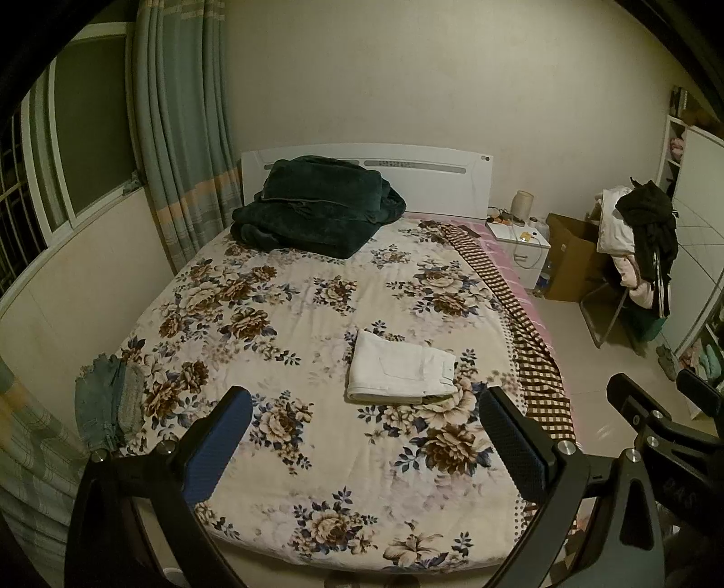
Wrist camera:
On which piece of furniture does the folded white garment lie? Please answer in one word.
Bed
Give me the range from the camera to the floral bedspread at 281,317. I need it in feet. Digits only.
3.2
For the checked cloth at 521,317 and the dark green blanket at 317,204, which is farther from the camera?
dark green blanket
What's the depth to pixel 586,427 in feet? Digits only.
3.5
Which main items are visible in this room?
A bed, a folded dark blanket, a folded white garment, curtains, a window, a bedside cabinet, a cardboard box and a chair piled with clothes are visible.
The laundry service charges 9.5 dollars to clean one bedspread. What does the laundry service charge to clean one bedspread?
The laundry service charges 9.5 dollars to clean one bedspread.
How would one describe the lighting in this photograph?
Dim, with darkened corners
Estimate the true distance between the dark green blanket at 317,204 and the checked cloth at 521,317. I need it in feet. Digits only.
3.6
